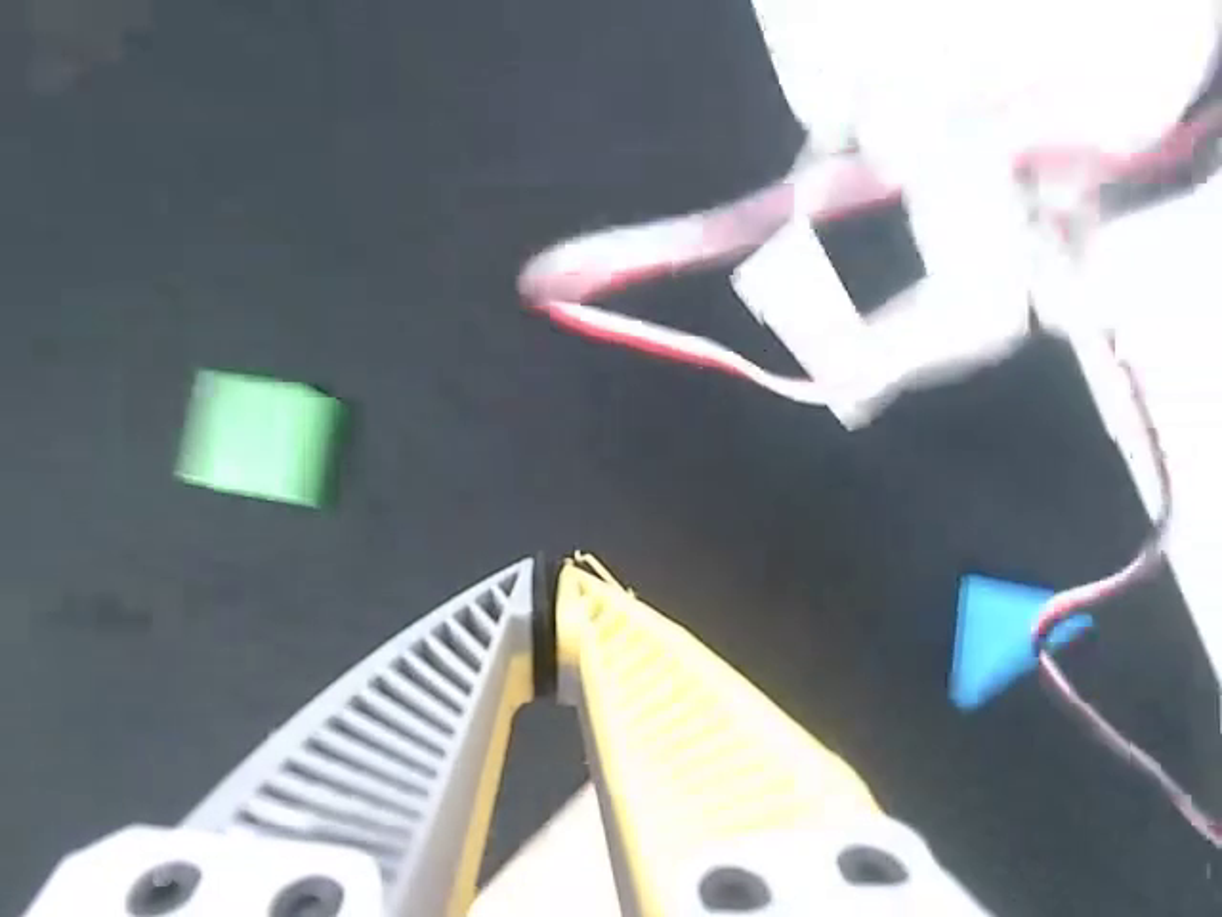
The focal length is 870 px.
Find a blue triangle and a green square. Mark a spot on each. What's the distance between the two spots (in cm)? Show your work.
Blue triangle: at (991, 639), depth ≈ 24.7 cm
Green square: at (258, 440), depth ≈ 26.8 cm
Difference in the image plane ≈ 22.3 cm
Depth difference = 26.8 - 24.7 = 2.1 cm
Straight-line distance = sqrt(difference in the image plane^2 + depth difference^2) = sqrt(22.3^2 + 2.1^2) = 22.4 cm
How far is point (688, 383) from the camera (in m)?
0.265
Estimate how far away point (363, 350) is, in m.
0.274
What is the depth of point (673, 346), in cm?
26.7
